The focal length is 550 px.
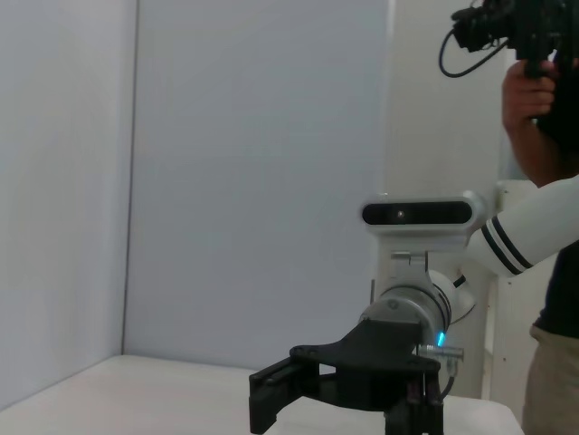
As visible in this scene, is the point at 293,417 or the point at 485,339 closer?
the point at 293,417

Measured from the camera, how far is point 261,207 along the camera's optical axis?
802 millimetres

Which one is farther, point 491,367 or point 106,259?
point 491,367

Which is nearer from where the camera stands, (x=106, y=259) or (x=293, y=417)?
(x=293, y=417)

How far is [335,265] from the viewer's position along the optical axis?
0.786m

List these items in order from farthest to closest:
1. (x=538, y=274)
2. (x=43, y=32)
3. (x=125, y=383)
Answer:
(x=538, y=274) > (x=125, y=383) > (x=43, y=32)

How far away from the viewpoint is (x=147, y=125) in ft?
2.724

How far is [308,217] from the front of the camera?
79.0 centimetres

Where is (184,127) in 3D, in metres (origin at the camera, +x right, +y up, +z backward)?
(-0.147, 0.138, -0.819)

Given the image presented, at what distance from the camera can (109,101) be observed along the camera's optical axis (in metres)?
0.773

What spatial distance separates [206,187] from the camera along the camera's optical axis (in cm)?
81.7

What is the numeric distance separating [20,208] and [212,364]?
36.4cm

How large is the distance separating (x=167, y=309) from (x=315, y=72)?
1.353 ft

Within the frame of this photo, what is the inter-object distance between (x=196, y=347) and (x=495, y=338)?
37.90 inches

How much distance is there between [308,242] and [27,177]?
1.224ft

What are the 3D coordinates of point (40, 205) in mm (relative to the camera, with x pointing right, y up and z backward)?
(-281, 17, -643)

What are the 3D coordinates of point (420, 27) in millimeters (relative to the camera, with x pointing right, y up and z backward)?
(378, 532, -1535)

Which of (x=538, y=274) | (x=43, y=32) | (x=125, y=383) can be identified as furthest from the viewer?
(x=538, y=274)

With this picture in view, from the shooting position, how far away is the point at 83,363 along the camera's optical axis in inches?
29.91

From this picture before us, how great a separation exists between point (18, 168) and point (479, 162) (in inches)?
48.47

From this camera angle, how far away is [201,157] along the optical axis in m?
0.816

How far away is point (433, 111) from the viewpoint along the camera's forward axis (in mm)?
1534

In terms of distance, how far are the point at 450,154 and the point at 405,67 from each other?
27.2 cm
